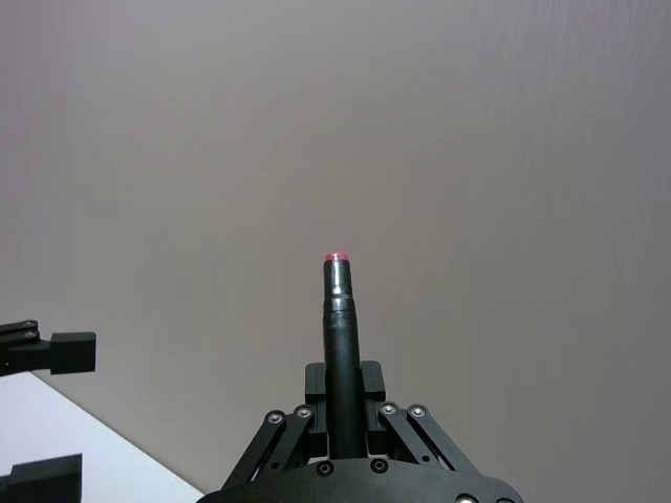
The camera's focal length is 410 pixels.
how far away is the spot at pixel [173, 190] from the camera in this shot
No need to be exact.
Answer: Roughly 42 centimetres
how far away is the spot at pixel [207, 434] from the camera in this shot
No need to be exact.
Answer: Roughly 39 centimetres
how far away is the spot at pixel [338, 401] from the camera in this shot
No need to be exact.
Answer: Roughly 15 centimetres
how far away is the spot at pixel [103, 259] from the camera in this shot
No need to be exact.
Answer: Roughly 48 centimetres
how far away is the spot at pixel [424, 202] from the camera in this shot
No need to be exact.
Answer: Roughly 29 centimetres
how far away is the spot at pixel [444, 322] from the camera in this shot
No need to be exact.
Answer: Roughly 28 centimetres
